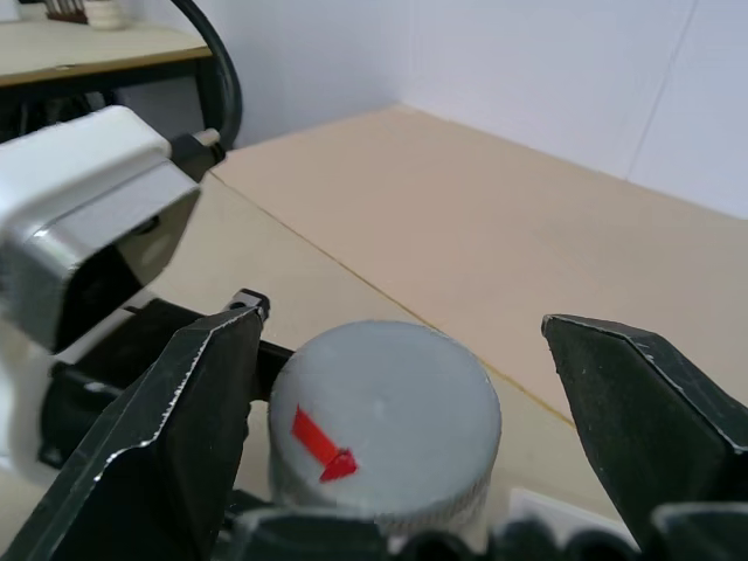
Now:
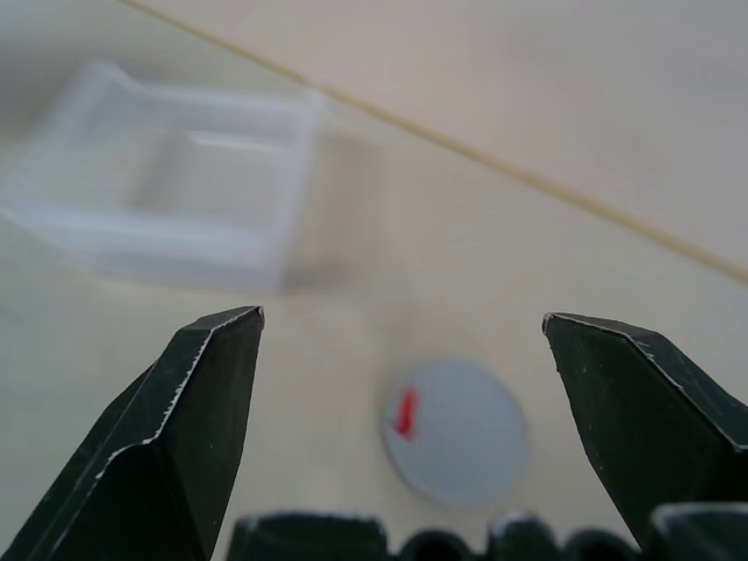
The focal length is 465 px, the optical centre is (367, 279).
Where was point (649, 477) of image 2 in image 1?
on the gripper
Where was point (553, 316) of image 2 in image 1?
on the gripper
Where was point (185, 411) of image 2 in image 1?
on the gripper
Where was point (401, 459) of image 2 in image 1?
out of view
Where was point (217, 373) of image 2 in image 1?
on the gripper
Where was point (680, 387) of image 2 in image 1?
on the gripper
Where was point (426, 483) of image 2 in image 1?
out of view
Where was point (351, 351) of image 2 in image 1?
out of view
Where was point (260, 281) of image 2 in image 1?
out of view
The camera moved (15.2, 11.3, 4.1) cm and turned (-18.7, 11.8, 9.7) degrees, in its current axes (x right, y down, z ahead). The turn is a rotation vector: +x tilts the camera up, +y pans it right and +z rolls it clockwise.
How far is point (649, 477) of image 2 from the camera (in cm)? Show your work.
Same point in image 1: it moves with the camera, so can't triangulate
Depth ≈ 7.0 cm
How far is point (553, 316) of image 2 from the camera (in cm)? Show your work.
Same point in image 1: it moves with the camera, so can't triangulate
Depth ≈ 10.1 cm
